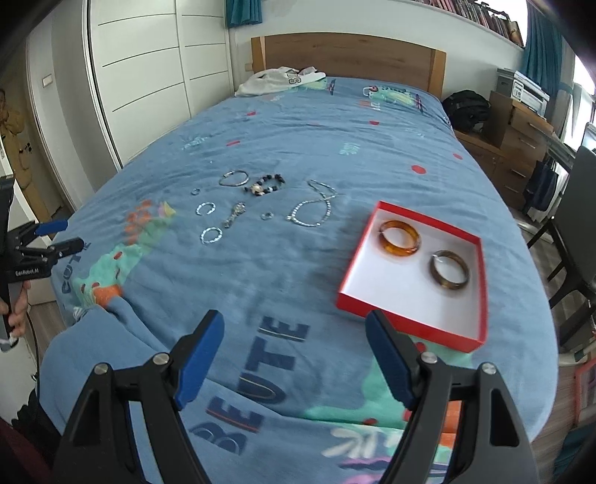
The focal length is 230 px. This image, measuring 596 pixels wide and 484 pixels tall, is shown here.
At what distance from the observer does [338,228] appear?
14.48 inches

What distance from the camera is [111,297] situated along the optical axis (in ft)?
0.947

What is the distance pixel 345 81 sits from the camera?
3.844ft

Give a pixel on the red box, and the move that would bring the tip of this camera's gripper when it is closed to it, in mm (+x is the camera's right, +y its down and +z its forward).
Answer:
(410, 320), offset (128, 43, 96)

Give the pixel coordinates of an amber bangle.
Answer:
[399, 238]

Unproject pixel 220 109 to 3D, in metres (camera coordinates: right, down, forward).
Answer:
(-0.403, -0.763, 1.021)

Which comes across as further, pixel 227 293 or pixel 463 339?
pixel 227 293

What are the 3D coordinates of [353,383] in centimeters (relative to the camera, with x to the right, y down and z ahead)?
(6.6, 14.9, 21.9)

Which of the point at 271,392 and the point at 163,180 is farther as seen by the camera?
the point at 163,180

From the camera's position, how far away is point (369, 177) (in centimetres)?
48.1

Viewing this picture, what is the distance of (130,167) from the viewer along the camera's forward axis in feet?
2.161

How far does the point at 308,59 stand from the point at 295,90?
528 millimetres

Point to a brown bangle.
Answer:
(449, 269)

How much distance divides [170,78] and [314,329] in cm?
168.4

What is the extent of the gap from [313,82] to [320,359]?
1.559 m

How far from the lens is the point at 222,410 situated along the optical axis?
193 millimetres

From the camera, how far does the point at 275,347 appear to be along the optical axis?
25.3 cm

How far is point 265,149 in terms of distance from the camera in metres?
0.587

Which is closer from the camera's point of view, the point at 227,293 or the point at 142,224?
the point at 227,293

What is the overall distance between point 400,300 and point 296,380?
0.172m
